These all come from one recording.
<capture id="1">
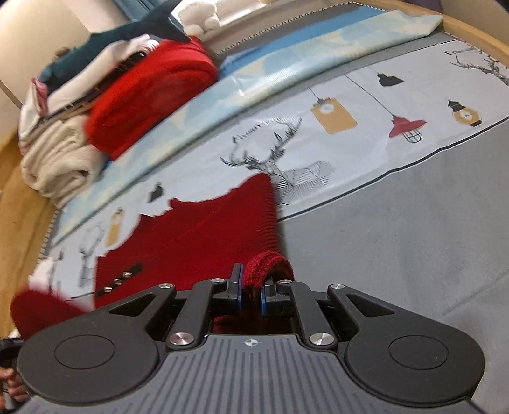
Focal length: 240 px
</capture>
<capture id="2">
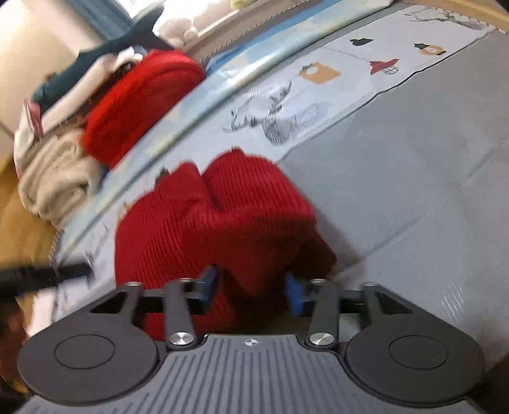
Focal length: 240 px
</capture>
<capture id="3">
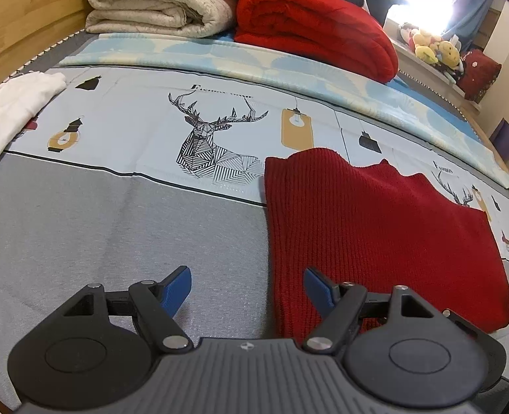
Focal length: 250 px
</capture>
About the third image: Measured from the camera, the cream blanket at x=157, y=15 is 54.9 cm away.
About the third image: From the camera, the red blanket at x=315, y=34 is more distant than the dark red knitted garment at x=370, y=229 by 34.0 cm.
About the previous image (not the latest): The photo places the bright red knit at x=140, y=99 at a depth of 73.5 cm.
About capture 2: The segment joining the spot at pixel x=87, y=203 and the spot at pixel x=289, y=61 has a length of 100.0 cm.
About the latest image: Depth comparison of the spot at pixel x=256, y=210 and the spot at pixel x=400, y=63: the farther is the spot at pixel x=400, y=63.
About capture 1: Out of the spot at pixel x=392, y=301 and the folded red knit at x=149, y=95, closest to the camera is the spot at pixel x=392, y=301.
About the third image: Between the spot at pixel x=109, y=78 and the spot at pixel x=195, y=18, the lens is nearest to the spot at pixel x=109, y=78.
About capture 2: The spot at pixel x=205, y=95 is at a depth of 70.8 cm.
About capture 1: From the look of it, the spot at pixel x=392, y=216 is 26.0 cm from the camera.
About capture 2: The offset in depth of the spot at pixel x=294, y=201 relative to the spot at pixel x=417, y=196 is -6.3 cm.
